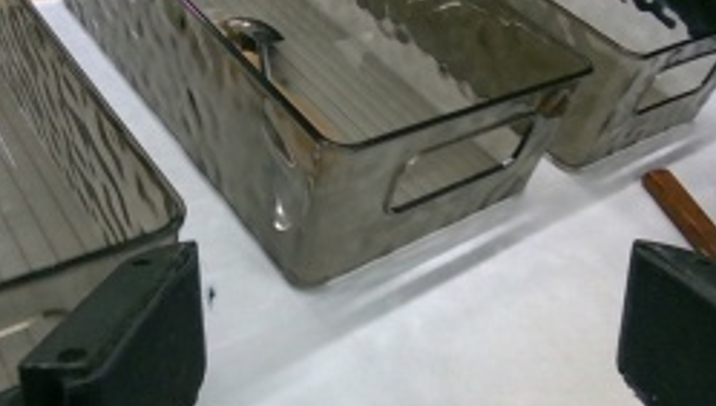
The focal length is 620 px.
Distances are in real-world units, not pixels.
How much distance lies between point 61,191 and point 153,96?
69 millimetres

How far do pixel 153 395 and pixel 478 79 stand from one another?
29.0 centimetres

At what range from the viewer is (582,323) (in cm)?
27.2

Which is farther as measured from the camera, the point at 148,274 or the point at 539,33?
the point at 539,33

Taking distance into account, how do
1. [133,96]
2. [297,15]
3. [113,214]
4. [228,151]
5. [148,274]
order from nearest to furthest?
[148,274] < [113,214] < [228,151] < [133,96] < [297,15]

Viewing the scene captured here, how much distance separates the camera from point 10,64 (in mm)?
282

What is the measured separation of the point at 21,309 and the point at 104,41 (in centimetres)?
22.4

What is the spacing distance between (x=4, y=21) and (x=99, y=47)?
8.3cm

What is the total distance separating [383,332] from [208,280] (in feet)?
0.240

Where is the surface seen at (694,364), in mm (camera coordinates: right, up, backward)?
(45, -22, -81)

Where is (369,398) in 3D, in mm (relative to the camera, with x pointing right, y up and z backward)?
(4, -71, -224)

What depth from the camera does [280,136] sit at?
0.223 metres

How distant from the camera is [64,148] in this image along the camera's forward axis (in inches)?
9.71

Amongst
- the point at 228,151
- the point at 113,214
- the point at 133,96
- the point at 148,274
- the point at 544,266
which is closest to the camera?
the point at 148,274

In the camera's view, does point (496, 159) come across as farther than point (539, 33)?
Yes

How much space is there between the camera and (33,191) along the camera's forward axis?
0.259 metres

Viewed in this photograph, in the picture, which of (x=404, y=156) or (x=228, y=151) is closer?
(x=404, y=156)

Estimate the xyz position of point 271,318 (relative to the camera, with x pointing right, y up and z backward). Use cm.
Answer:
(-3.3, -4.5, -24.1)

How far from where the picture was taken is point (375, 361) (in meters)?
0.236

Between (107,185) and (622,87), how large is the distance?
249mm

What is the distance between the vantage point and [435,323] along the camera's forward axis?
0.255m

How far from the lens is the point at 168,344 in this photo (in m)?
0.082

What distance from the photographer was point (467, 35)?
337mm
